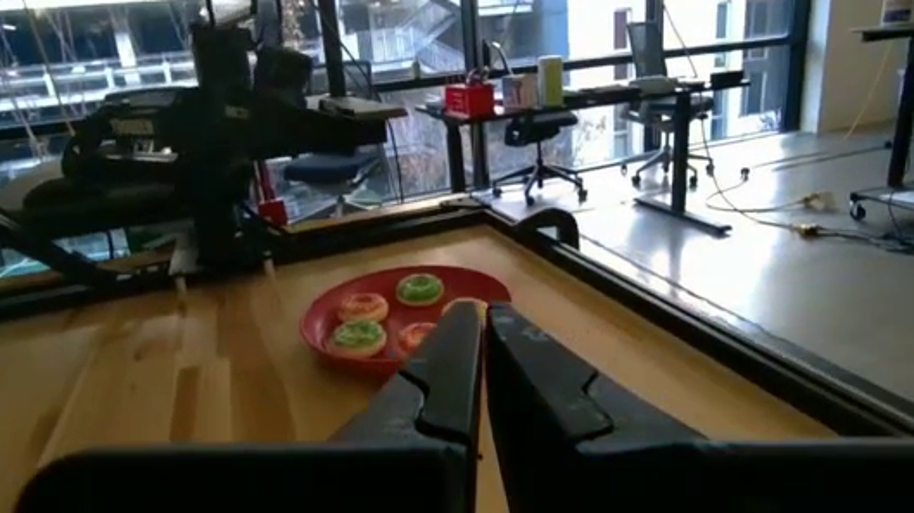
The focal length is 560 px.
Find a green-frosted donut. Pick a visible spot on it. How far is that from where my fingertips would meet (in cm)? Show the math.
Where the fingertips would meet: pixel (484, 324), depth ≈ 10.9 cm
Green-frosted donut: pixel (420, 285), depth ≈ 57.1 cm
Ahead = object depth − fingertip depth = 57.1 − 10.9 = 46.2 cm
Right of the fingertips ≈ -2.1 cm
Down from the fingertips ≈ 4.0 cm
Total distance = √(ahead² + right² + down²) = √(46.2² + (-2.1)² + 4.0²) = 46.4 cm
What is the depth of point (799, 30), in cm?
403.3
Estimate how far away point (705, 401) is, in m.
0.392
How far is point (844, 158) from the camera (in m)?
3.612
